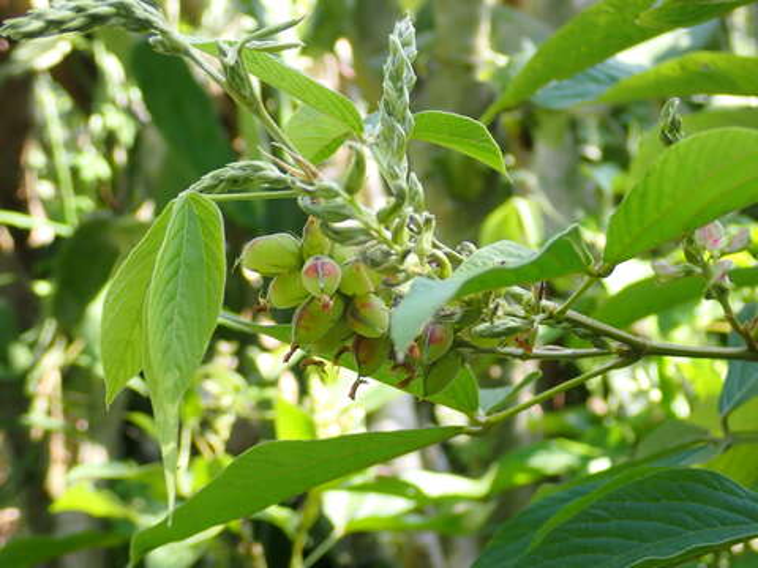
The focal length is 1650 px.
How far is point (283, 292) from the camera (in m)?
0.33
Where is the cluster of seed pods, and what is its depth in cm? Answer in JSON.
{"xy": [346, 306], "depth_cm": 32.8}
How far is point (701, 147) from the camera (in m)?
0.32
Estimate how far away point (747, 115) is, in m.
0.48
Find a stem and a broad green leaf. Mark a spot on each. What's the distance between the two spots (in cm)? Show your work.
Stem: pixel (556, 390), depth: about 36.0 cm
Broad green leaf: pixel (280, 478), depth: about 37.4 cm
Offset in the image plane: about 6.5 cm
Depth offset = 37.4 - 36.0 = 1.4 cm
Distance = sqrt(offset in the image plane^2 + depth offset^2) = sqrt(6.5^2 + 1.4^2) = 6.6 cm
